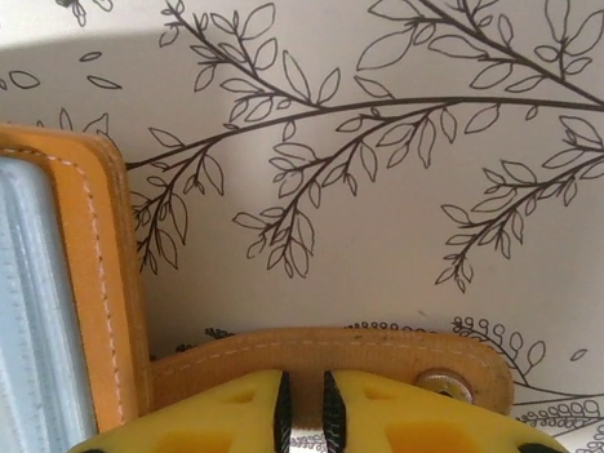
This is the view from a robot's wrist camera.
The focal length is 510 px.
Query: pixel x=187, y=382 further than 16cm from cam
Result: nope
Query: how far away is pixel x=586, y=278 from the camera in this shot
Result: about 8.1cm
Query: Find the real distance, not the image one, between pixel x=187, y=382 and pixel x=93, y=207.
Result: about 3.8cm
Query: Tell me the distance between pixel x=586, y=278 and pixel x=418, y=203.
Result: about 3.0cm
